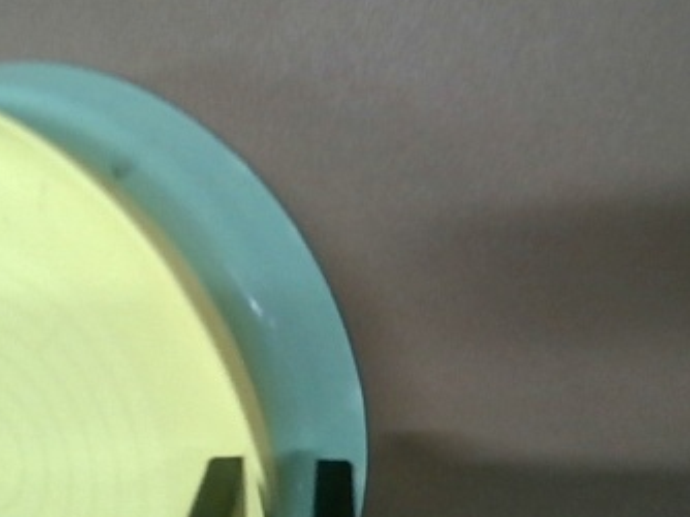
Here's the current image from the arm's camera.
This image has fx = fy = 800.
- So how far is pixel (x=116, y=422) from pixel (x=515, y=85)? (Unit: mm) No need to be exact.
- 117 mm
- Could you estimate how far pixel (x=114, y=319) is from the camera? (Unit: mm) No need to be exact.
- 181 mm
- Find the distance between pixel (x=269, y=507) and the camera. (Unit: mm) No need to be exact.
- 160 mm
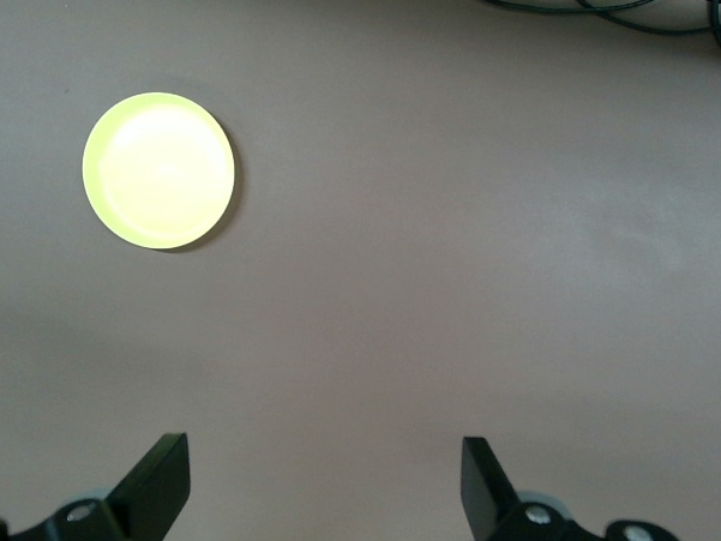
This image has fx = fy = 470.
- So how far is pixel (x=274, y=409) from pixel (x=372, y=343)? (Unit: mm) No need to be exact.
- 150 mm
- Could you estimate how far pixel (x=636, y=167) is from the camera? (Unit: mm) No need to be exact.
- 557 mm
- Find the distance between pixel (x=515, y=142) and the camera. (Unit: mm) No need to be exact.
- 559 mm
